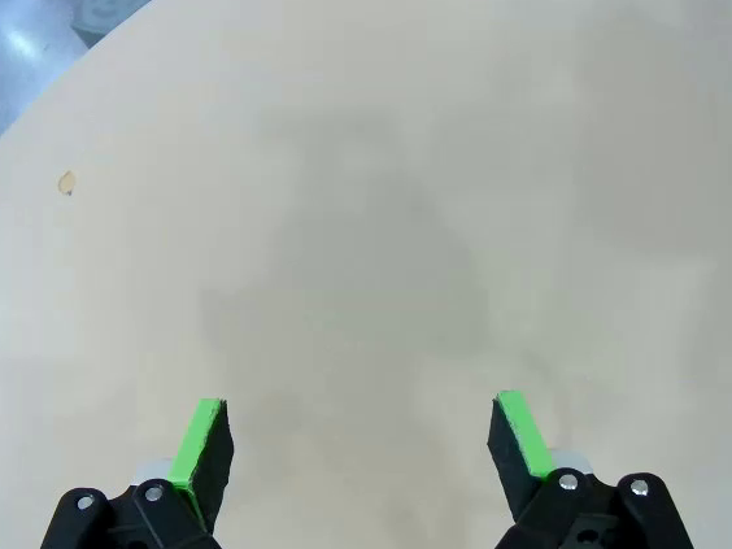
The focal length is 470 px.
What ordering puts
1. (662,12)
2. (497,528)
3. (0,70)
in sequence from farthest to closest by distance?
1. (0,70)
2. (662,12)
3. (497,528)

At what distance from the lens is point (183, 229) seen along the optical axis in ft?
0.887

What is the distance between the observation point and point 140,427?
0.849 feet

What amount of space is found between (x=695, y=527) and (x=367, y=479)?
0.213 m

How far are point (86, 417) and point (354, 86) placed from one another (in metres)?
0.274

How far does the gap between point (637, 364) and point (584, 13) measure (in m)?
0.228

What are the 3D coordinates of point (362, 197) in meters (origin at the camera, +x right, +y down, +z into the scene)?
(-0.002, -0.043, 0.260)

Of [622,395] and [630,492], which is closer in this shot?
[630,492]

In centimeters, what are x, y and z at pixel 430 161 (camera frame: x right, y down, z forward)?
(3.6, -6.4, 25.9)

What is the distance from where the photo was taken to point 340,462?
0.800 ft

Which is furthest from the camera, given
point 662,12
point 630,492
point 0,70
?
point 0,70

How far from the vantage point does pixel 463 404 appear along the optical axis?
24.1cm

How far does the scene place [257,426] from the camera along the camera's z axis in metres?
0.251

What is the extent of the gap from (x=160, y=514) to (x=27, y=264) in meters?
0.291

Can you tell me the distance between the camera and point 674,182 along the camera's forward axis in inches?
9.50

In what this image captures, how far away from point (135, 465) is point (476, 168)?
275mm

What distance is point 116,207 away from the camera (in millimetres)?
279

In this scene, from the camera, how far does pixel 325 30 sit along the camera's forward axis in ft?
0.910

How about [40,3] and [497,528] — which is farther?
[40,3]

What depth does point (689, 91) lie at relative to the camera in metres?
0.246

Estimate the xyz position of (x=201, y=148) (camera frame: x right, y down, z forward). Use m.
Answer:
(-0.103, -0.079, 0.276)

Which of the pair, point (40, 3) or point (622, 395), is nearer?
point (622, 395)

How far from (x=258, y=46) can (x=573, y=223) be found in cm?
22.6
